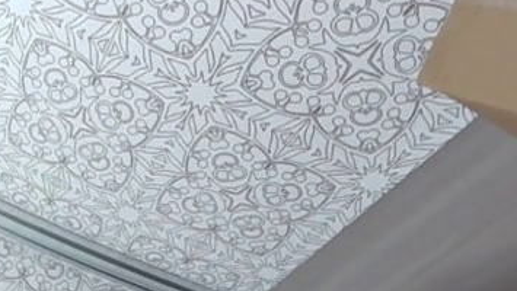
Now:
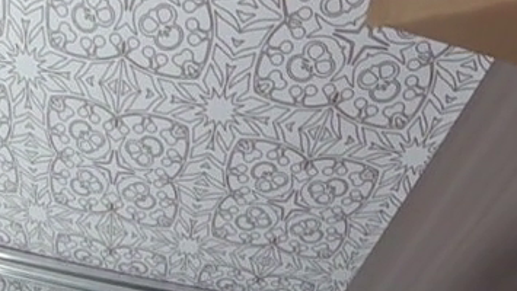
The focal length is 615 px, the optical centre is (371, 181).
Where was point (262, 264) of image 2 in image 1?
[196, 247]
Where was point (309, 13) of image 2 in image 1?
[318, 26]
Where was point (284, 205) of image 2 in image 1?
[234, 198]
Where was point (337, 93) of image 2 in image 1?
[319, 107]
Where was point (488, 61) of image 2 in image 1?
[473, 116]
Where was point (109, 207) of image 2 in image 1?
[62, 159]
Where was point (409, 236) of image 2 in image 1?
[353, 256]
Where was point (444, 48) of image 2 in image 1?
[434, 90]
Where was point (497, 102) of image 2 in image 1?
[475, 155]
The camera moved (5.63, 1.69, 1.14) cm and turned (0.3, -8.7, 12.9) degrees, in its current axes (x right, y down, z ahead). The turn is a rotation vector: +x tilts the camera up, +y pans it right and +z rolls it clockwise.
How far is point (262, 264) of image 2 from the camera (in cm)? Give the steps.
Match in image 1: (196, 247)
Lens distortion: too large to triangulate
Depth ≈ 78.8 cm
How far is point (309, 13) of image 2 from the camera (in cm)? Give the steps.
Match in image 1: (318, 26)
Lens distortion: too large to triangulate
Depth ≈ 50.5 cm
